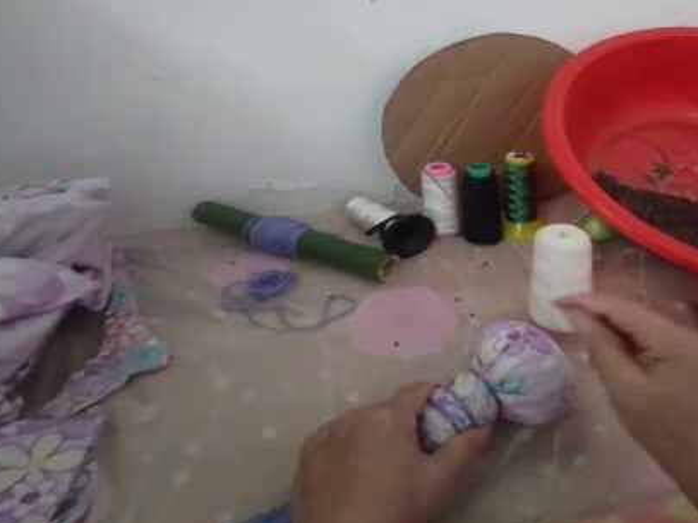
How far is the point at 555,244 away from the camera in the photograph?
410 millimetres

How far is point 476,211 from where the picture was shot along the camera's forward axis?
23.16 inches

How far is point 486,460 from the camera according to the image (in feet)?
1.336

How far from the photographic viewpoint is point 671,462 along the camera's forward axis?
0.291m

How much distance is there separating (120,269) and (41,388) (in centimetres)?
17.5

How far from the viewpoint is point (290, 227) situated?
2.030 ft

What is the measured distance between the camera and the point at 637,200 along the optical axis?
1.836ft

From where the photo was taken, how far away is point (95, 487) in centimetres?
44.8

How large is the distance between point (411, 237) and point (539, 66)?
29.9cm

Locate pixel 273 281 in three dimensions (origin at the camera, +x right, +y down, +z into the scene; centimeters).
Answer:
(-7.2, 2.1, 59.5)

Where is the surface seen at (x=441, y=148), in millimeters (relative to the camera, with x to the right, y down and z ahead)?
(104, -163, 594)

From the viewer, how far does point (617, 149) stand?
0.588 m

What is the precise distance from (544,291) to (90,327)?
16.15 inches

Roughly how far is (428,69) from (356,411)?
41.0cm

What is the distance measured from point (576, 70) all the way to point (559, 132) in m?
0.092

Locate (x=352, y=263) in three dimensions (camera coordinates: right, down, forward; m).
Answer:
(0.006, 0.001, 0.602)

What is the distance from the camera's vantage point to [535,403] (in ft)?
1.257
